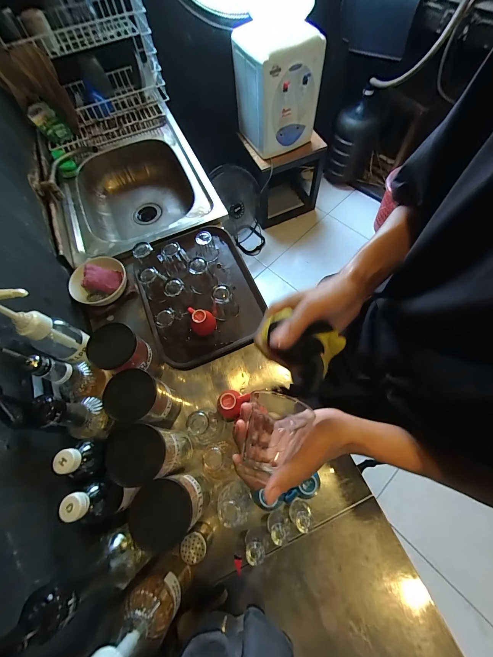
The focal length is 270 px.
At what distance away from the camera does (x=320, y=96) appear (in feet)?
4.366

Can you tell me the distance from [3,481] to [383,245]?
0.540 metres

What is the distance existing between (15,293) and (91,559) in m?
0.378

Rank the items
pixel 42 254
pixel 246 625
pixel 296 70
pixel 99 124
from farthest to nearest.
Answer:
pixel 296 70
pixel 99 124
pixel 42 254
pixel 246 625

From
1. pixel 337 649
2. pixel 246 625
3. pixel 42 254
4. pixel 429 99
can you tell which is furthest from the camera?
pixel 429 99

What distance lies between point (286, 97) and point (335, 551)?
166.4 centimetres

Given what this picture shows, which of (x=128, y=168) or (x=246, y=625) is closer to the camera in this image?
(x=246, y=625)

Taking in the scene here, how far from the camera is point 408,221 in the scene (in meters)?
0.334

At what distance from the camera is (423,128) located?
1.553 meters

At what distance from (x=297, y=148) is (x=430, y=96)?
0.743 meters

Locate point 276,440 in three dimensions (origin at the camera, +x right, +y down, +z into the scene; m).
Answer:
(0.035, 0.133, 0.316)

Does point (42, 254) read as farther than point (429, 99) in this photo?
No

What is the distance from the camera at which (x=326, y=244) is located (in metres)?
1.809

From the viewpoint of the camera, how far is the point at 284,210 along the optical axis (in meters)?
1.818

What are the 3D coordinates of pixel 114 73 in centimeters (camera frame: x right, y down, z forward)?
(-52.2, -101.1, 105.6)

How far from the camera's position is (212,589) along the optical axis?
0.495 metres

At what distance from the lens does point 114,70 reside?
3.432ft

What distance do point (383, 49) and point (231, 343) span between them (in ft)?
5.491

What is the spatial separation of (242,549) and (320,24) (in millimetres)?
1849

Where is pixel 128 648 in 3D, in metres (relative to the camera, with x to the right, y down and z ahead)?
(-0.143, 0.389, 0.325)

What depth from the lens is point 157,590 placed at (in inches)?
15.08

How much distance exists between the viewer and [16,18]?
0.799m

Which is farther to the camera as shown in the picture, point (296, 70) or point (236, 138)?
point (236, 138)
